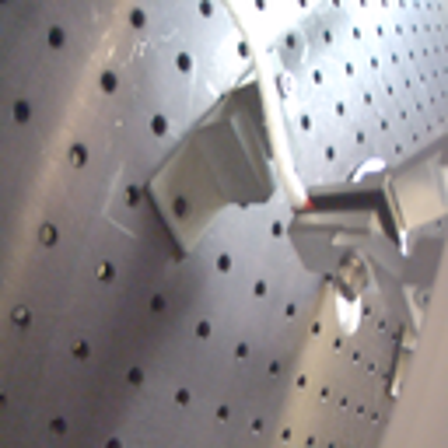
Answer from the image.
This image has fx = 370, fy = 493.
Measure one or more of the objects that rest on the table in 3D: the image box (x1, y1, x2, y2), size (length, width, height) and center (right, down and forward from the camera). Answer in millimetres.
1. gray metal bracket: [147, 80, 276, 252]; [54, 30, 29]; [0, -17, 150] mm

